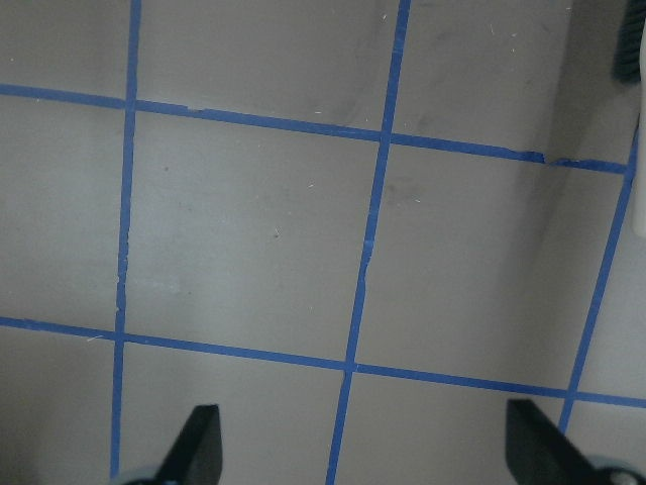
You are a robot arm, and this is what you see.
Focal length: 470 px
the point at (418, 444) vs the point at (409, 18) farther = point at (418, 444)
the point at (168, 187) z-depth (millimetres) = 460
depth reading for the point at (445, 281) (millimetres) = 474
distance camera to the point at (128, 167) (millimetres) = 456
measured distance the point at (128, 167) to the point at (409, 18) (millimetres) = 298
